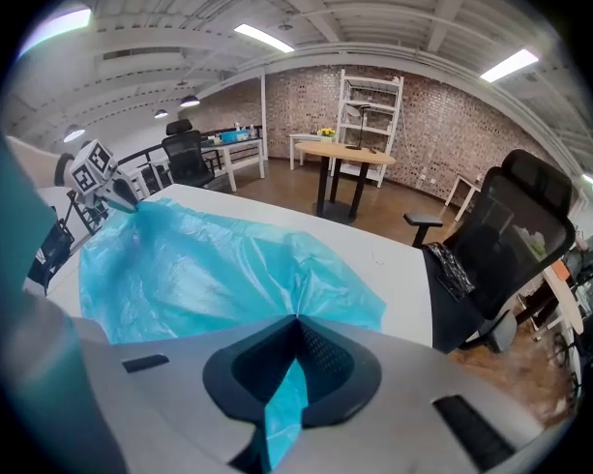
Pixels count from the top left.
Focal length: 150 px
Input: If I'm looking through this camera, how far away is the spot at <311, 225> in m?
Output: The depth is 0.26 meters.
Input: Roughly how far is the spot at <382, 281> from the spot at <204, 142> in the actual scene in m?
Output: About 2.88 meters, straight-line.
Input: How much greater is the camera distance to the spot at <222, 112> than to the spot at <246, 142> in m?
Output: Roughly 1.62 meters farther from the camera.
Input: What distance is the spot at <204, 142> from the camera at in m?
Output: Depth: 1.93 meters.
